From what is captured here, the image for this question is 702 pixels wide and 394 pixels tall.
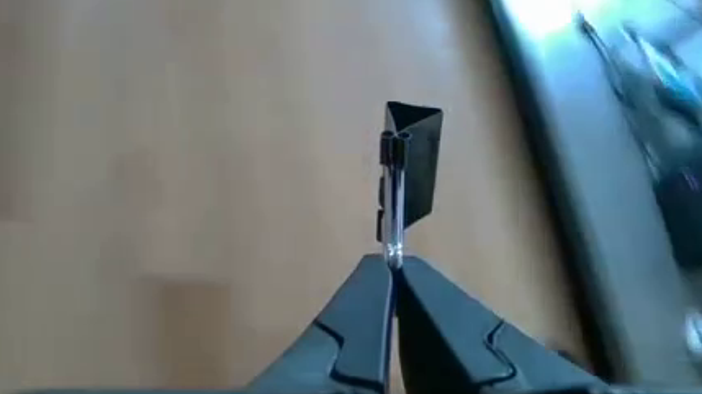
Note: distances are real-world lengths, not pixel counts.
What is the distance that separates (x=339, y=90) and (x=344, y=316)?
240mm

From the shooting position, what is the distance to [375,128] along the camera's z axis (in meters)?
0.309

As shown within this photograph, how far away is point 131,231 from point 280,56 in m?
0.132

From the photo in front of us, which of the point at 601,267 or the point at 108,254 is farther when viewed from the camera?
the point at 601,267

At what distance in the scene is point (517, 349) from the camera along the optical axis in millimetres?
68

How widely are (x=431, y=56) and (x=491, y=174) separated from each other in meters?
0.094

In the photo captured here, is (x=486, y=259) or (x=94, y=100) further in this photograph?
(x=486, y=259)

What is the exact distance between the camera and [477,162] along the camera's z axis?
1.167 ft

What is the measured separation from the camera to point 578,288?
1.163 ft

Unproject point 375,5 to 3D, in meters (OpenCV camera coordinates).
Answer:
(0.017, -0.130, 0.358)

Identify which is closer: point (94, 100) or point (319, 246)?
point (94, 100)

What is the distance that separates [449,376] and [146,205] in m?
0.171

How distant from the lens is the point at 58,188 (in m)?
0.192

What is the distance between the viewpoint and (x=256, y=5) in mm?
292

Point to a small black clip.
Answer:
(413,157)

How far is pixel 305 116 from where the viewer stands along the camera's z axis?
280 mm

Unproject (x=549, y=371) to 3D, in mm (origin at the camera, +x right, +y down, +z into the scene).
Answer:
(23, 20, 63)

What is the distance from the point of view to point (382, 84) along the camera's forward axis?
33.0cm
